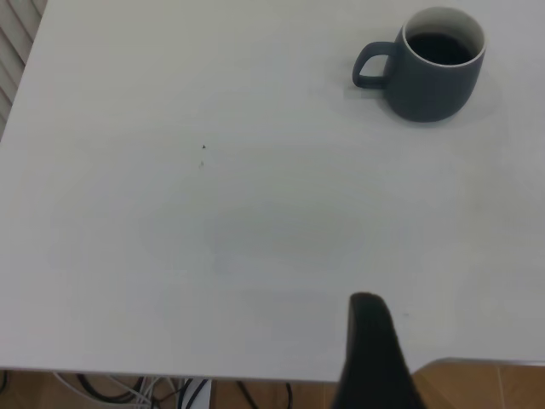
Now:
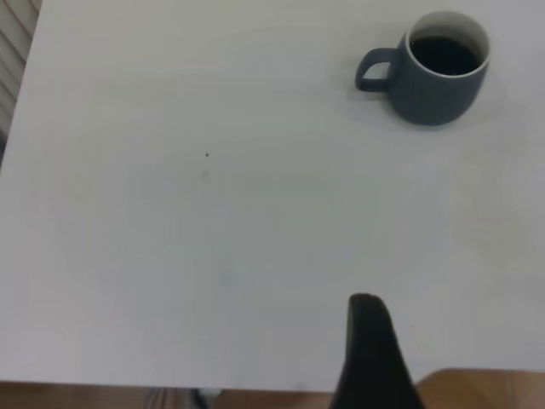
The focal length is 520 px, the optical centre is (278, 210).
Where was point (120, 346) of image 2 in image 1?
[109, 335]
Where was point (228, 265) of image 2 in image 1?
[223, 254]
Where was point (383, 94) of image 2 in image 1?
[380, 91]
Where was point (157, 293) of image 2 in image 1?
[149, 282]
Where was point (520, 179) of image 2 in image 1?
[518, 173]
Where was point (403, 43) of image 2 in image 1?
[400, 36]
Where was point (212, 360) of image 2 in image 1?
[205, 350]
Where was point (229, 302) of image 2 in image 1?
[223, 290]
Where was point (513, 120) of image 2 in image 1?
[509, 118]
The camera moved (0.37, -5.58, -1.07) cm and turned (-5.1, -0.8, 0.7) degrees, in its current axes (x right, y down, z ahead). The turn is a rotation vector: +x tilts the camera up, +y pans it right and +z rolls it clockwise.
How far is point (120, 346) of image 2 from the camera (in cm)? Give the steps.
In image 1: (109, 335)
Lens distortion: small
With the camera's turn undone = (109, 335) rotated by (5.1, 0.8, -0.7) degrees = (121, 288)
Shift in y = 288 − 346 = -58 px
Pixels from centre = 288 − 210 = 78 px
Depth = (focal length × move down − pixels from centre × move ahead) / shift = (520 × (-5.58) − 78 × (-1.07)) / (-58) = (-2901.6 − (-83.46)) / (-58) = -2818.14 / (-58) = 48.6 cm
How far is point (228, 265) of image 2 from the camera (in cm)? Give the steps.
In image 1: (223, 254)
Lens distortion: small
With the camera's turn undone = (223, 254) rotated by (5.1, 0.8, -0.7) degrees = (231, 208)
Shift in y = 208 − 265 = -57 px
Pixels from centre = 208 − 210 = -2 px
Depth = (focal length × move down − pixels from centre × move ahead) / shift = (520 × (-5.58) − (-2) × (-1.07)) / (-57) = (-2901.6 − 2.14) / (-57) = -2903.74 / (-57) = 50.9 cm
